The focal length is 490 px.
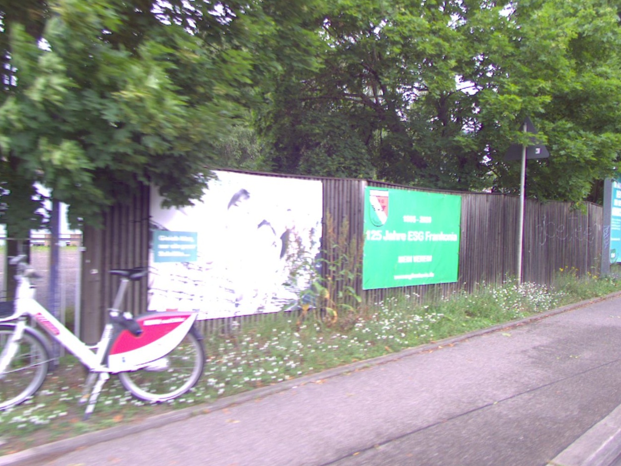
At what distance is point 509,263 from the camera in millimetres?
10252

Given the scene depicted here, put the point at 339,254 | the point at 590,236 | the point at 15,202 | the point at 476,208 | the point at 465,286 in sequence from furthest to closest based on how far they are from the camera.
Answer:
the point at 590,236 > the point at 476,208 > the point at 465,286 > the point at 339,254 > the point at 15,202

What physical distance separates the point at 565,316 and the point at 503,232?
2.28 metres

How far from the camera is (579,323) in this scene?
7.58 m

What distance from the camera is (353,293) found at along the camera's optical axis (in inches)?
242

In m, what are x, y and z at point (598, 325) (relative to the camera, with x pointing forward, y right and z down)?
(7.51, 4.14, 1.29)

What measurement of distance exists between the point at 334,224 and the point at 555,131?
5349 millimetres

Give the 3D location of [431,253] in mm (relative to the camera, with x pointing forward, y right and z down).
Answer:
(8467, 2006, 334)

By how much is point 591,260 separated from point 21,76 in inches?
517

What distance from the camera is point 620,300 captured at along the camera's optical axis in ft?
33.2

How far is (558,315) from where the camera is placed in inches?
322

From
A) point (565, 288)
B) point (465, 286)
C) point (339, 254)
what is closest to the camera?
point (339, 254)

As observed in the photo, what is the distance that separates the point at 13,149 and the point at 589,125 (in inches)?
420

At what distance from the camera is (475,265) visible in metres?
9.44

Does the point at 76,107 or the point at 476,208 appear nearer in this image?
the point at 76,107

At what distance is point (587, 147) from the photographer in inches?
349

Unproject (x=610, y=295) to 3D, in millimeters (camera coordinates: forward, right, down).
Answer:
(10670, 6123, 1232)

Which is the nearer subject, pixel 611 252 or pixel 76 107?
pixel 76 107

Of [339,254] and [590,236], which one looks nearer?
[339,254]

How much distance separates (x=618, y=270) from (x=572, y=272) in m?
2.35

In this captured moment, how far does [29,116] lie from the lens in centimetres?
318

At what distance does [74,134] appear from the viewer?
385cm

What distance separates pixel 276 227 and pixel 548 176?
6.55 meters
